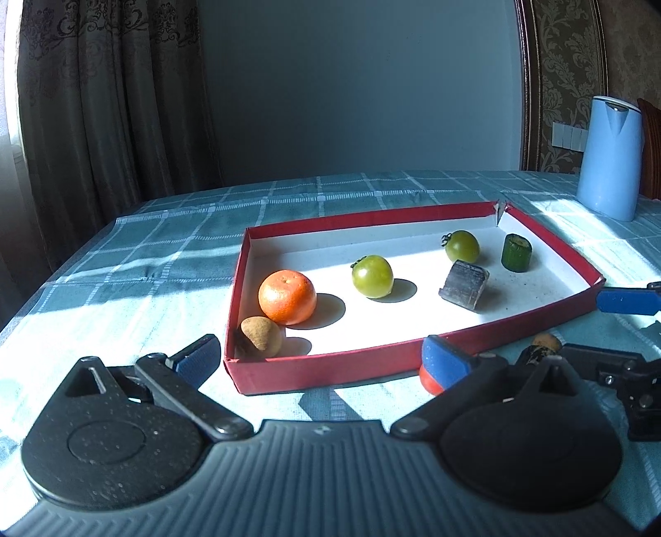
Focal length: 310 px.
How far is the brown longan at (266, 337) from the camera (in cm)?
20.2
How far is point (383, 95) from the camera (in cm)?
99.1
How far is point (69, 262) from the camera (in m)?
0.371
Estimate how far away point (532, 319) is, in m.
0.176
